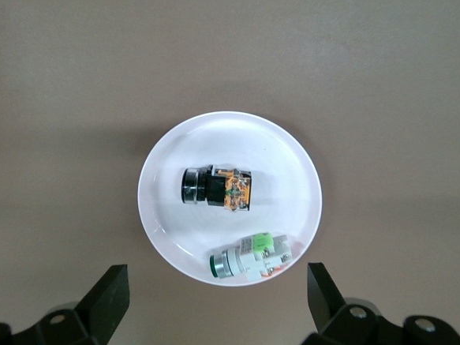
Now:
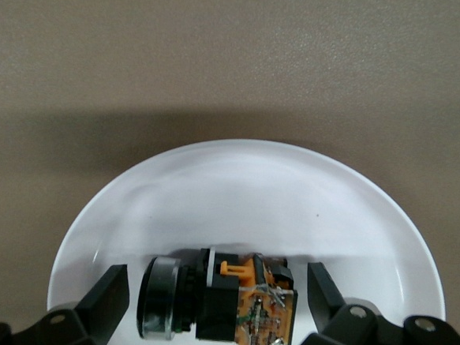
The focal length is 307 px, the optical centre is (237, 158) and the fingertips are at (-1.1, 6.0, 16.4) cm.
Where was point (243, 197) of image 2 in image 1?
[229, 140]
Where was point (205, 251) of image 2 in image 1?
[210, 166]
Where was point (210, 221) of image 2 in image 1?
[213, 153]
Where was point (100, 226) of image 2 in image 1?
[161, 156]
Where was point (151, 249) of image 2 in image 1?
[185, 167]
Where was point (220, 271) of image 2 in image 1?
[218, 172]
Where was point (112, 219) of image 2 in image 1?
[166, 152]
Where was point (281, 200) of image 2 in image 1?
[247, 141]
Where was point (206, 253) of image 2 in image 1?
[211, 166]
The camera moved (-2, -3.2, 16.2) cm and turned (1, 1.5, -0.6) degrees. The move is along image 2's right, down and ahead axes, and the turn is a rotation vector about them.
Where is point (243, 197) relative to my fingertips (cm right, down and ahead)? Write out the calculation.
Match in image 1: (229, 140)
Lens distortion: small
Corrected for the turn = (229, 140) rotated by (-1, -1.5, 0.6) degrees = (221, 145)
Shift in y = 145 - 197 = -52 px
Pixels from centre = 145 - 158 = -13 px
Depth = (focal length * move down - pixels from centre * move ahead) / shift = (307 * (-3.2) - (-13) * 16.2) / (-52) = (-982.4 - (-210.6)) / (-52) = -771.8 / (-52) = 14.8 cm
Right of the camera = (x - centre x) * depth / focal length = (243 - 237) * 14.8 / 307 = 0.3 cm
Down from the camera = (y - centre y) * depth / focal length = (197 - 158) * 14.8 / 307 = 1.9 cm
From the fingertips = (right, down, depth) - fingertips = (0.3, 1.9, 14.8) - (-1.1, 6.0, 16.4) = (1.4, -4.1, -1.6) cm
If I closed now, would that point be between the fingertips? no
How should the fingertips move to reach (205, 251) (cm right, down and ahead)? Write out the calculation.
Match in image 1: (210, 166)
Lens distortion: small
Corrected for the turn = (210, 166) rotated by (-1, -1.5, 0.6) degrees = (202, 171)
Shift in y = 171 - 251 = -80 px
Pixels from centre = 171 - 158 = 13 px
Depth = (focal length * move down - pixels from centre * move ahead) / shift = (307 * (-3.2) - 13 * 16.2) / (-80) = (-982.4 - 210.6) / (-80) = -1193 / (-80) = 14.9 cm
Right of the camera = (x - centre x) * depth / focal length = (205 - 237) * 14.9 / 307 = -1.6 cm
Down from the camera = (y - centre y) * depth / focal length = (251 - 158) * 14.9 / 307 = 4.5 cm
From the fingertips = (right, down, depth) - fingertips = (-1.6, 4.5, 14.9) - (-1.1, 6.0, 16.4) = (-0.5, -1.5, -1.5) cm
If I closed now, would that point be between the fingertips? maybe
